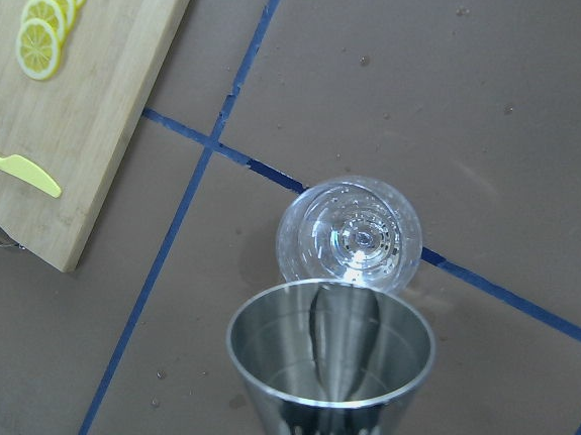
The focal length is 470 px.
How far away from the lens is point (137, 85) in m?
0.466

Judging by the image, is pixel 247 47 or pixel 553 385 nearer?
pixel 553 385

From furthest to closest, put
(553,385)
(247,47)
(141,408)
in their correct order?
1. (141,408)
2. (247,47)
3. (553,385)

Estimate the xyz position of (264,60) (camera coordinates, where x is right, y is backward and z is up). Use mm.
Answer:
(-25, -447, 149)

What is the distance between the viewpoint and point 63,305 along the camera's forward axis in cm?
50.9

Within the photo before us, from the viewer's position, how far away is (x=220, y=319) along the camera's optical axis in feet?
1.505

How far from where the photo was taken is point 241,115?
45.3 centimetres

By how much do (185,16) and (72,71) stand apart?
0.431ft

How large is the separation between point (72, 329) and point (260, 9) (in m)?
0.385

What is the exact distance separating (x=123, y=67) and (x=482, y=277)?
39.0cm

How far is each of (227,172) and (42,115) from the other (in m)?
0.214

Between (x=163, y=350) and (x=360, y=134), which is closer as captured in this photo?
(x=360, y=134)

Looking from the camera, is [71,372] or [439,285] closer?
[439,285]

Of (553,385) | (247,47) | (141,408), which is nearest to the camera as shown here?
(553,385)

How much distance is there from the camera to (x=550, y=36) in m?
0.380

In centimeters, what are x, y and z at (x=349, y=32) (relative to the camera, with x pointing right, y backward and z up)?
(5.2, -42.5, 16.5)

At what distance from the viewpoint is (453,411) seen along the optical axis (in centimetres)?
39.9

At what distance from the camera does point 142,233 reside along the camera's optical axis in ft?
1.583

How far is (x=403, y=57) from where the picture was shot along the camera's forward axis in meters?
0.412

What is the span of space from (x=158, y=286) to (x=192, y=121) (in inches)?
6.70

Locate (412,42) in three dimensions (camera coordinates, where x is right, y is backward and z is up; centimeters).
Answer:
(10.5, -41.0, 15.1)

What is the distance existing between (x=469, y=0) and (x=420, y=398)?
0.341 metres

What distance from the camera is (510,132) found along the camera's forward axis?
388mm
